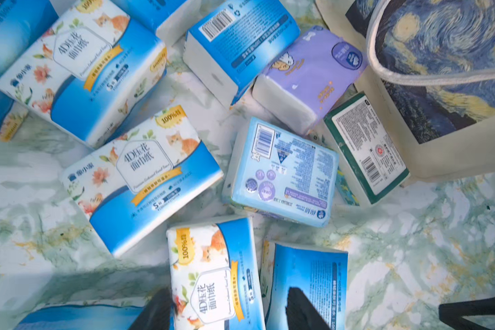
How close are the fingertips to the lilac pack @ (x=307, y=71), distance-wise? [metres]

0.293 metres.

Does the TCP fall short of the green-white pack @ (x=372, y=149) after 0.1 metres along its heading?

Yep.

Determine whether the green-white pack @ (x=372, y=149) is positioned to the right of the gripper in the frame.

Yep.

Along the approach direction, how far must the gripper still advance to reach the white-and-orange pack @ (x=216, y=269)? [metres]

0.103 metres.

